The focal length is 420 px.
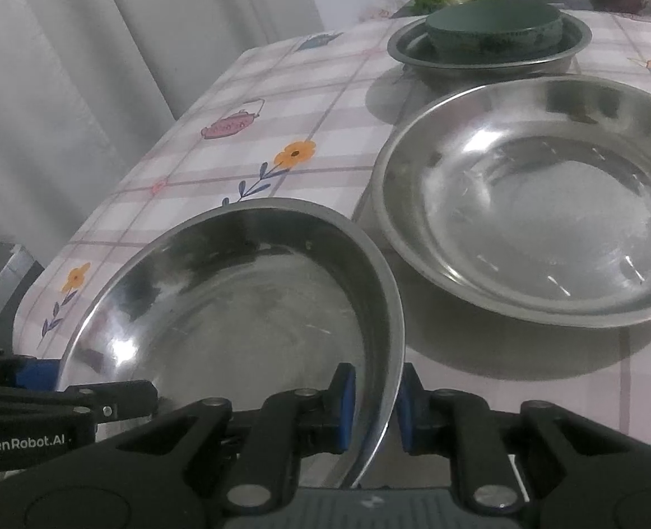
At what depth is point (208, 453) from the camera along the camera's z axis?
0.074 metres

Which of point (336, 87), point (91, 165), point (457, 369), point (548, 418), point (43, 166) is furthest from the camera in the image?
point (91, 165)

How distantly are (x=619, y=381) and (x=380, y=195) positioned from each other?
137 mm

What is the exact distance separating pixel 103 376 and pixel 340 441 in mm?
163

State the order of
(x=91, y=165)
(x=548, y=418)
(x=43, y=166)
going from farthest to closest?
(x=91, y=165), (x=43, y=166), (x=548, y=418)

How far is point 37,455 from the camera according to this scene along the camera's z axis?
0.352ft

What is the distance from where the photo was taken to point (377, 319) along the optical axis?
0.503 ft

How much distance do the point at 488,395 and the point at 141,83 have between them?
1.408m

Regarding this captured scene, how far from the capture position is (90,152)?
1.125 meters

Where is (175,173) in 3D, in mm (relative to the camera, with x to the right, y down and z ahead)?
(-150, -89, 389)

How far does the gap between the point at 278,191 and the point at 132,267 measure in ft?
0.406

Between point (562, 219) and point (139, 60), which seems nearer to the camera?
point (562, 219)

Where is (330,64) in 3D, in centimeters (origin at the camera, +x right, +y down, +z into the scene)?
(0.1, -23.3, 44.8)

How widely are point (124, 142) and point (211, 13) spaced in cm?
64.2

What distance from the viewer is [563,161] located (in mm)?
219

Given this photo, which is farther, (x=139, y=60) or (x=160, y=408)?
(x=139, y=60)

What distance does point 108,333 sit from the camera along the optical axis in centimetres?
20.5

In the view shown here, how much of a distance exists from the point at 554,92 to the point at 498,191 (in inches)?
3.56

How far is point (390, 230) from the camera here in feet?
0.559

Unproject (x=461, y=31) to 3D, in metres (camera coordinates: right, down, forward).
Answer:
(0.094, -0.171, 0.259)

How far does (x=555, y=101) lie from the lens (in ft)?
0.758

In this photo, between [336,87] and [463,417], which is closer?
[463,417]

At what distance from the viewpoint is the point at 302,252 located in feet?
0.650
